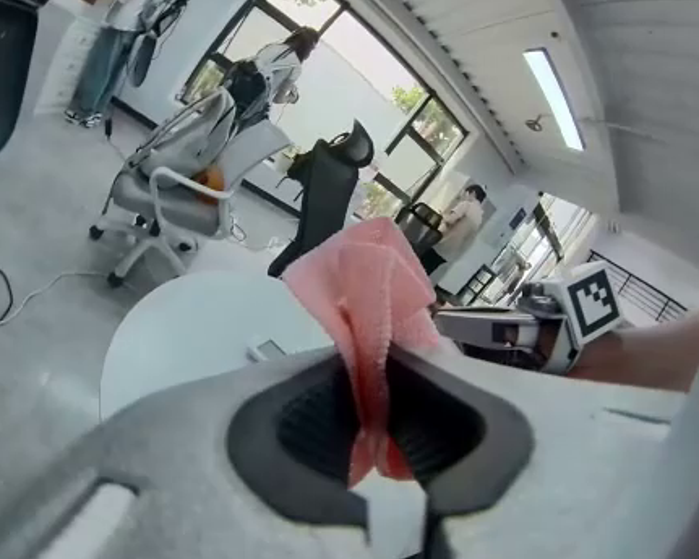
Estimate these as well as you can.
Query: quick check: the spot at (583, 337) or the spot at (145, 281) closer to cam? Use a full sentence.
Result: Between the spot at (583, 337) and the spot at (145, 281), the one closer to the camera is the spot at (583, 337).
Query: quick check: the spot at (354, 159) or the spot at (438, 383) closer to cam? Use a full sentence.
Result: Between the spot at (354, 159) and the spot at (438, 383), the one closer to the camera is the spot at (438, 383).
Query: quick check: the spot at (576, 290) or the spot at (467, 375) closer to cam? Use a full sentence.
Result: Between the spot at (576, 290) and the spot at (467, 375), the one closer to the camera is the spot at (467, 375).
Query: Where along the depth axis is the spot at (579, 290), counting from the camera in cm? Use a full sentence.
Result: The spot at (579, 290) is at a depth of 18.2 cm.
Query: Estimate the real-world distance between the spot at (576, 290) and the spot at (583, 337). [cm] Use a full sentence.
Result: From the spot at (576, 290) to the spot at (583, 337) it is 4.6 cm.
